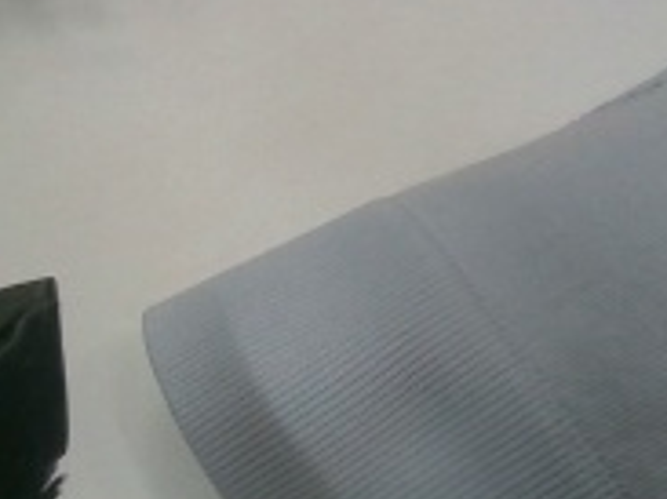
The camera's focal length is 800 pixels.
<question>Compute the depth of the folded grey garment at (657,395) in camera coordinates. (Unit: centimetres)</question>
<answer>13.8 cm</answer>
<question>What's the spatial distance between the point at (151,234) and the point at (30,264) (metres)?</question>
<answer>0.034 m</answer>
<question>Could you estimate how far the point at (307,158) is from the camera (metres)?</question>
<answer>0.219 m</answer>
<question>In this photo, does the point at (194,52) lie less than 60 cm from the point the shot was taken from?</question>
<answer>yep</answer>
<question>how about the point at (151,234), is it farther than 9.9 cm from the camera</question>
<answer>yep</answer>
